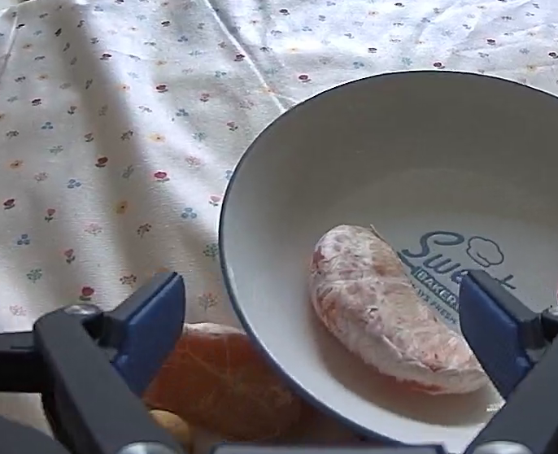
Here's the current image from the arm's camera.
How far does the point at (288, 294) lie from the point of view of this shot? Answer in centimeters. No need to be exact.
24cm
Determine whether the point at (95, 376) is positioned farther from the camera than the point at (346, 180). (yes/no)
no
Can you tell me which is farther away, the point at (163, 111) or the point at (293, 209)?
the point at (163, 111)
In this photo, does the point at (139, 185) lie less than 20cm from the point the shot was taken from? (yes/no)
no
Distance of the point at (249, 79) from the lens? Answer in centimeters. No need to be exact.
36cm
